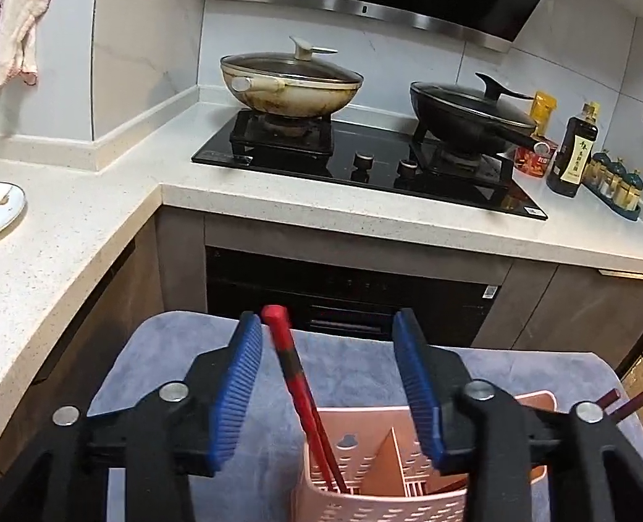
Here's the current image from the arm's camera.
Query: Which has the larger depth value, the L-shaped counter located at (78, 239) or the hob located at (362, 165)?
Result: hob
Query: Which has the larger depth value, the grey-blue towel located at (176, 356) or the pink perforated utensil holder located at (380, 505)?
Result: grey-blue towel
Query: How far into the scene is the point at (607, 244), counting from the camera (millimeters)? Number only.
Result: 687
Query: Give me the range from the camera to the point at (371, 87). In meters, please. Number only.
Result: 1.040
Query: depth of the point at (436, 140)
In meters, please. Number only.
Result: 0.967
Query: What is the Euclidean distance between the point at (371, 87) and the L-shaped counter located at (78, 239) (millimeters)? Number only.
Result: 914
